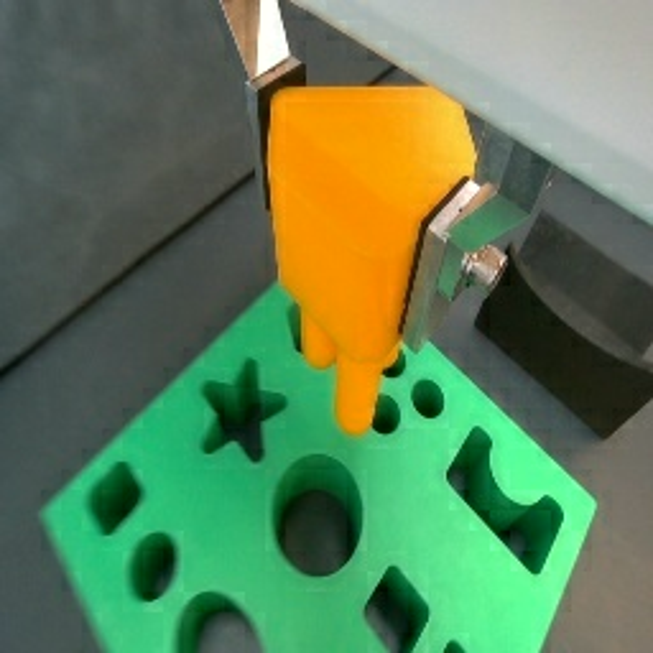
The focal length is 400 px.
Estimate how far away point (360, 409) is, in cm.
17.3
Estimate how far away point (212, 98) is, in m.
0.392
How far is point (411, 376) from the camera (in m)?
0.268
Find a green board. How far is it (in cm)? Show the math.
Location: (462, 529)
Opposite edges: (85, 470), (562, 470)
Size in pixels = 562 − 85 = 477 px
True size ≈ 28.6 cm
Depth = focal length × true size / size in pixels = 400 × 28.6 / 477 = 24.0 cm
